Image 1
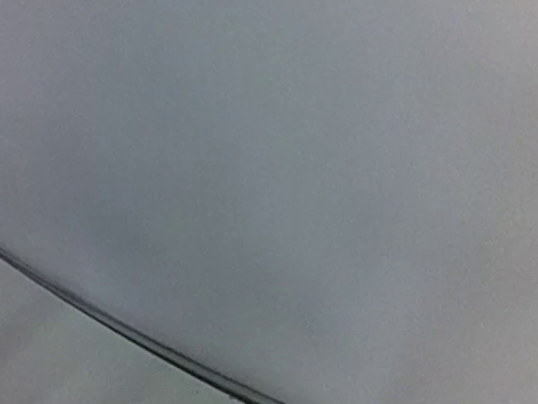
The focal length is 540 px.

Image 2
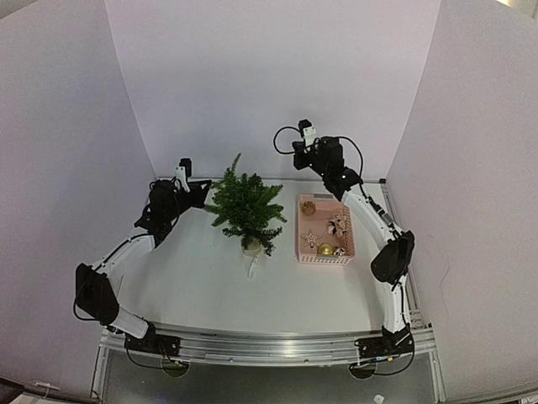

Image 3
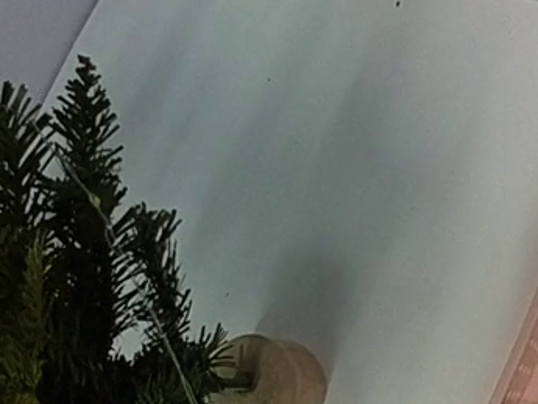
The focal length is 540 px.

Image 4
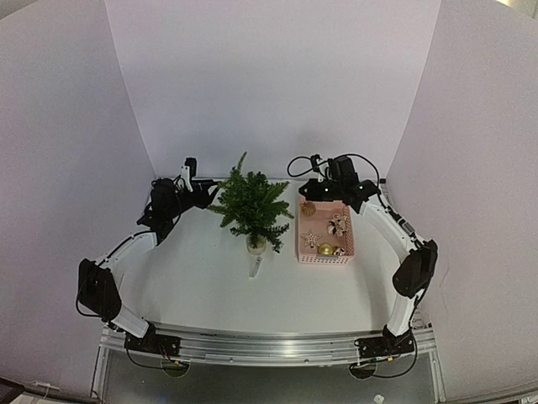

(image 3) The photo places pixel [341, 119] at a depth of 447 millimeters.
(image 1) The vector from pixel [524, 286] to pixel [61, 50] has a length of 400 millimeters.
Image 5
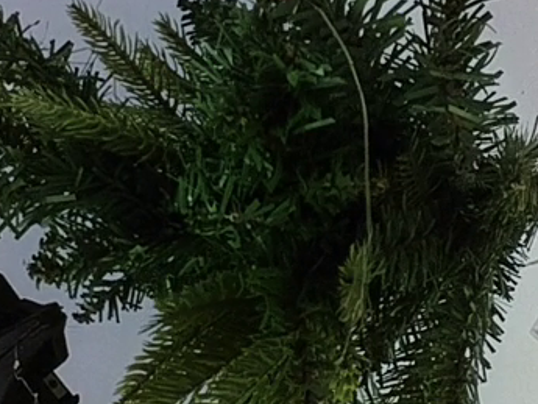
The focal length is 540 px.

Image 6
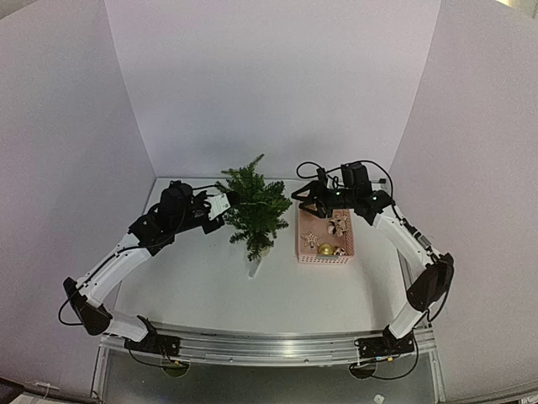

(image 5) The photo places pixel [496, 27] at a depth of 417 millimeters.
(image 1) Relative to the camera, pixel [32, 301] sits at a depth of 631 millimeters.
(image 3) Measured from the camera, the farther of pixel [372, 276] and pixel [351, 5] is pixel [351, 5].
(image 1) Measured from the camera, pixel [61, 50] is 423 millimeters away.
